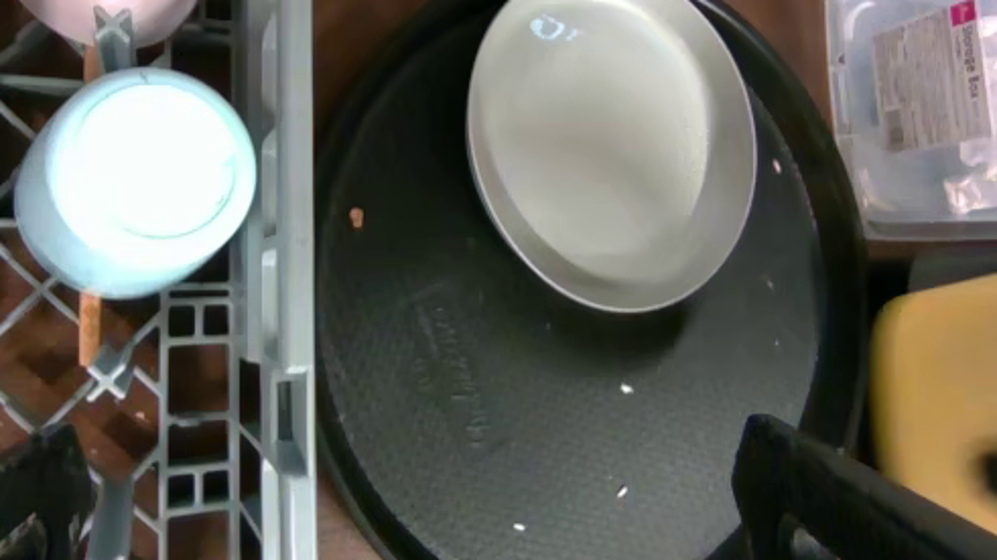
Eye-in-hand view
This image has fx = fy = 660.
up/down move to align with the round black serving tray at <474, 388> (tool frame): 5.7 inches down
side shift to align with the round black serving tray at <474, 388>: 1.1 inches right
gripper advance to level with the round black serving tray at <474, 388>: 7.4 inches
